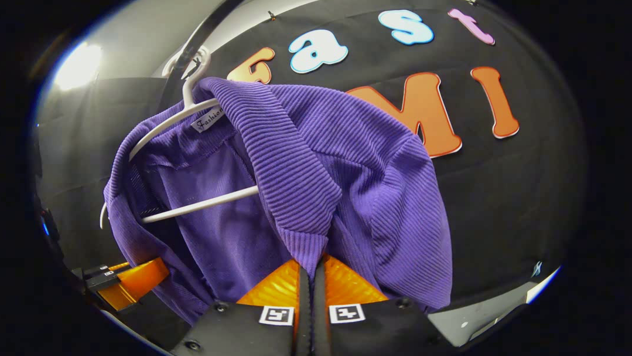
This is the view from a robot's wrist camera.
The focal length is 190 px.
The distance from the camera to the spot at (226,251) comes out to 19.0 centimetres.
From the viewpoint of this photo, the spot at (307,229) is 13.0 centimetres away.
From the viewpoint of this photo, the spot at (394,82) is 53.0 centimetres away.
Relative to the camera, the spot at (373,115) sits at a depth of 16.3 centimetres.
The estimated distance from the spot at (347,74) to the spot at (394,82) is 17.3 centimetres.
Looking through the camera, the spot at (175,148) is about 17.0 centimetres away.
